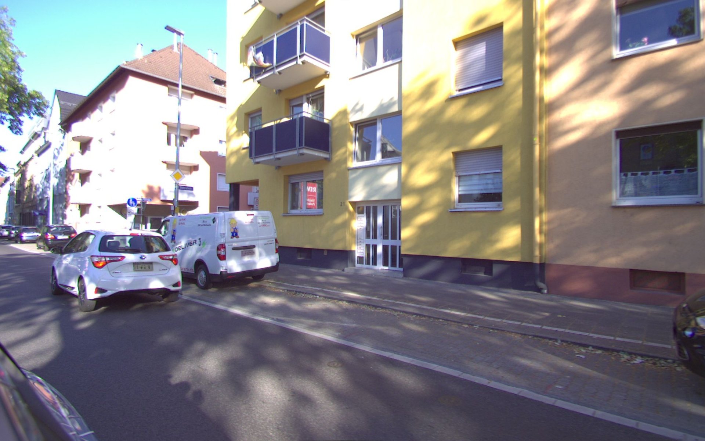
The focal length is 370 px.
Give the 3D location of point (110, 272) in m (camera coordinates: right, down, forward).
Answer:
(-3.88, 0.84, 6.00)

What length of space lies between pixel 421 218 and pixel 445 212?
2.38ft

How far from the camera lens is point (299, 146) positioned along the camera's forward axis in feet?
36.6

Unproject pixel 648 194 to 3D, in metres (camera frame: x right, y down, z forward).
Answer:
(5.64, -0.45, 6.85)

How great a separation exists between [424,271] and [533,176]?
3523 millimetres

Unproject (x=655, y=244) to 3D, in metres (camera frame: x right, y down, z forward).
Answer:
(5.59, 0.45, 6.64)

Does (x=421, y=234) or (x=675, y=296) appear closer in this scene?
(x=675, y=296)

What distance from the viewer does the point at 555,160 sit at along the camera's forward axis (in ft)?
25.4

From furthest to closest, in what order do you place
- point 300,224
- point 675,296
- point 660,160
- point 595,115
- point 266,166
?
point 266,166, point 300,224, point 660,160, point 595,115, point 675,296

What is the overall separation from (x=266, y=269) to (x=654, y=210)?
8193mm

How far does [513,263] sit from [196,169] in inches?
1018

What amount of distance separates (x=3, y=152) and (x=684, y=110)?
212ft

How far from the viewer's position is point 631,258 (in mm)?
6839

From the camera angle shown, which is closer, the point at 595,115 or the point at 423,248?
the point at 595,115

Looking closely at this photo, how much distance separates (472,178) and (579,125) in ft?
8.17

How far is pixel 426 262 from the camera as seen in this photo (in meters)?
9.68

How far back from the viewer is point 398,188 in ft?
33.7

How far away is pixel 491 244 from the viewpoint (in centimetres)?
845

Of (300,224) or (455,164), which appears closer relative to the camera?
(455,164)

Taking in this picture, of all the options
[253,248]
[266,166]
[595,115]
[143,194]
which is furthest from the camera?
[143,194]

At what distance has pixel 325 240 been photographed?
12.1 metres

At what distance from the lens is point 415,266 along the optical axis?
9.89 metres

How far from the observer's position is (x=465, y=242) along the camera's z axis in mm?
8892
